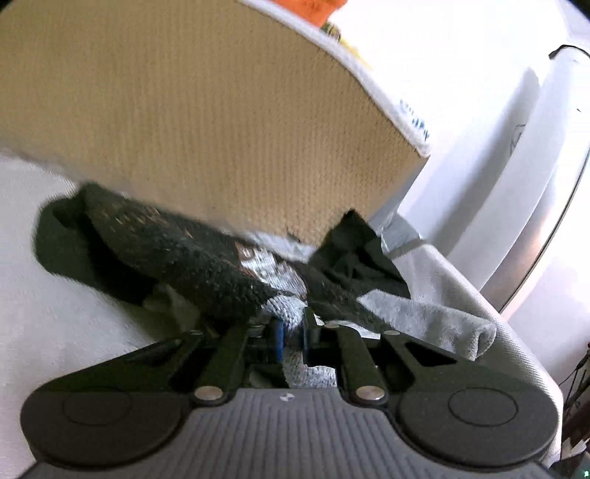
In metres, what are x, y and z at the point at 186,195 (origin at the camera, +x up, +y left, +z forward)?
(0.091, 0.200, 0.463)

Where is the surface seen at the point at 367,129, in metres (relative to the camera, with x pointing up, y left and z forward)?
(0.252, -0.154, 0.538)

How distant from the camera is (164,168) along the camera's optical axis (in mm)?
426

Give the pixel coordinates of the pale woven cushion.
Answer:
[55,332]

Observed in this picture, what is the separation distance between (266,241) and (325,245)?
148 millimetres

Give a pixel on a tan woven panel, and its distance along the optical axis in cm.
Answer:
(192,122), 42.4 cm

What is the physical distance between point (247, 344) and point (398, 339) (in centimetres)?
5.5

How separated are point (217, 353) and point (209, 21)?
53.1 cm

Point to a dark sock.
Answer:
(192,254)

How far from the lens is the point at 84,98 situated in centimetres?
29.4

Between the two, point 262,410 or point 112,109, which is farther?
point 112,109

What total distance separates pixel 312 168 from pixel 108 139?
0.40 metres

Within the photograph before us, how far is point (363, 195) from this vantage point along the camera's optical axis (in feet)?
2.00

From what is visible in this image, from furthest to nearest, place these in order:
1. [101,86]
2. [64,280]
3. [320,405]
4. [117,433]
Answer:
[101,86]
[64,280]
[320,405]
[117,433]

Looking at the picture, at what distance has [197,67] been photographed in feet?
1.26

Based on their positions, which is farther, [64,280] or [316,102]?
[316,102]

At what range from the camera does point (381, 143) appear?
559 mm

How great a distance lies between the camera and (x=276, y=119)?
1.586 feet

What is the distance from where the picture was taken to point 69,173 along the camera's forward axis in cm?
32.3

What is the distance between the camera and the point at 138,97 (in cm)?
35.0

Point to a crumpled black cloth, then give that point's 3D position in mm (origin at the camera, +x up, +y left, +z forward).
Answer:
(354, 251), at (-12, -132, 609)
